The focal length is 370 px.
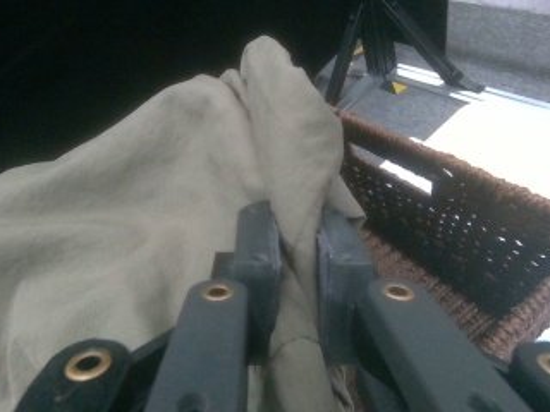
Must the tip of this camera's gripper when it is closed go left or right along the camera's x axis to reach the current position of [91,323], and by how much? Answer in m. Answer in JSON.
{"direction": "left", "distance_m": 0.060}

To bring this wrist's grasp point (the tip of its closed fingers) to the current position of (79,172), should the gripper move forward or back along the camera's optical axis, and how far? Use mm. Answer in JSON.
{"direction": "forward", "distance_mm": 46}

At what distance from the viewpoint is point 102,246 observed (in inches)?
5.85

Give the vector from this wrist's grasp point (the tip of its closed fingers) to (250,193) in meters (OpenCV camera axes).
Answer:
(-0.010, -0.011, 0.004)

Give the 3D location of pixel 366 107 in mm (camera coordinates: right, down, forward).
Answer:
(342, -370, 1420)

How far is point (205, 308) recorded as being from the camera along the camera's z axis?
0.214ft

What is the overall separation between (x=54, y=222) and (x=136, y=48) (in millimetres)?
878

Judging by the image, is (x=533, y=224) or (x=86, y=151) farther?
(x=533, y=224)

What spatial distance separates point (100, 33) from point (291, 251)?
943 millimetres

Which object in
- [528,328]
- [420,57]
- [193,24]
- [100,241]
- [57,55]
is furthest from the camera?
[420,57]

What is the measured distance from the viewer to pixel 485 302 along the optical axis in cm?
28.2

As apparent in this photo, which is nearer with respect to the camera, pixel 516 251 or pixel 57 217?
pixel 57 217

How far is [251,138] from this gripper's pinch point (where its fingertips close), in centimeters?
3.4

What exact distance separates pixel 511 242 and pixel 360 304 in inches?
7.95

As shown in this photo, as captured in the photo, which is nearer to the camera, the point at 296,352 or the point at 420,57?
the point at 296,352

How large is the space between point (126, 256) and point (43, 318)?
0.116 feet

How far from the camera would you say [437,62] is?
1276 millimetres

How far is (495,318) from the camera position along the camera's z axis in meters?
0.275

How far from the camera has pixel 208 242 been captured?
12.9cm

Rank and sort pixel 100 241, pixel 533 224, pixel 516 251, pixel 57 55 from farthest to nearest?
pixel 57 55, pixel 516 251, pixel 533 224, pixel 100 241

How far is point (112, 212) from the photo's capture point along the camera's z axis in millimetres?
159

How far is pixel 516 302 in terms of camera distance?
26.3 centimetres

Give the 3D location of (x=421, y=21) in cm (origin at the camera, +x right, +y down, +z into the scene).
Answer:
(47.0, -59.4, 122.2)

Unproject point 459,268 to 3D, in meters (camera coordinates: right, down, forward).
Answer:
(0.140, 0.048, 0.292)

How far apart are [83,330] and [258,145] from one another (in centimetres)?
8.1

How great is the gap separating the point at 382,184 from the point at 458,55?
1353mm

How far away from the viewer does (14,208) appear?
160 millimetres
